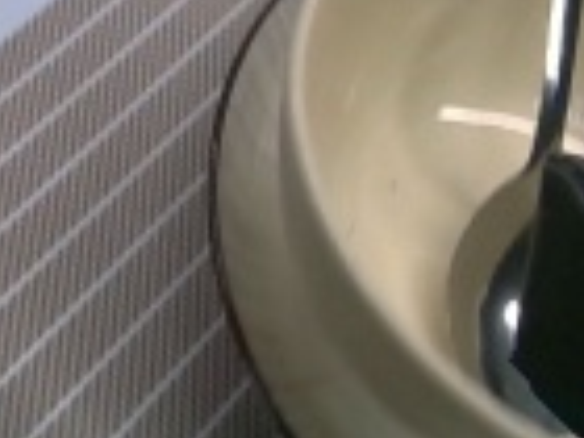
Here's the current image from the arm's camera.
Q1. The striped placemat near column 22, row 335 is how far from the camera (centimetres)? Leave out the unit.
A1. 19.2

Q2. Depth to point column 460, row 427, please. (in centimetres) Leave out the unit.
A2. 14.2

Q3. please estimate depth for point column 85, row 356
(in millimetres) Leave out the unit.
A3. 194

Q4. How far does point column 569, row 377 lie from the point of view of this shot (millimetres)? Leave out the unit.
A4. 101

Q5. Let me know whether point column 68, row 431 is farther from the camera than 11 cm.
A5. yes

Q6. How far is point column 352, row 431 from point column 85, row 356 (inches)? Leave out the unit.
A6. 2.3

